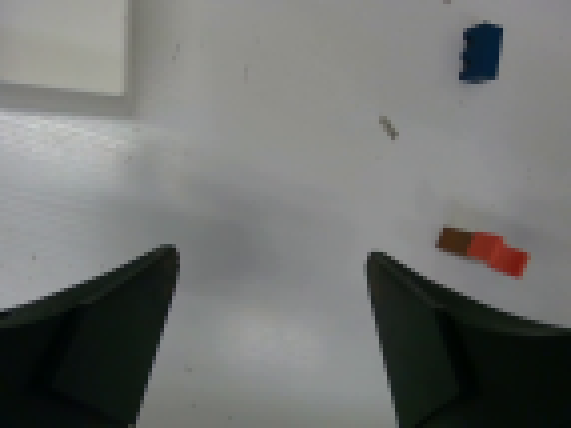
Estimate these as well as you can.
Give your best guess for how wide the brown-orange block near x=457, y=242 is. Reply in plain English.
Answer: Just about 3.0 cm.
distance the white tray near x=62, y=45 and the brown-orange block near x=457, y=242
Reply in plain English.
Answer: Roughly 44.6 cm in a straight line.
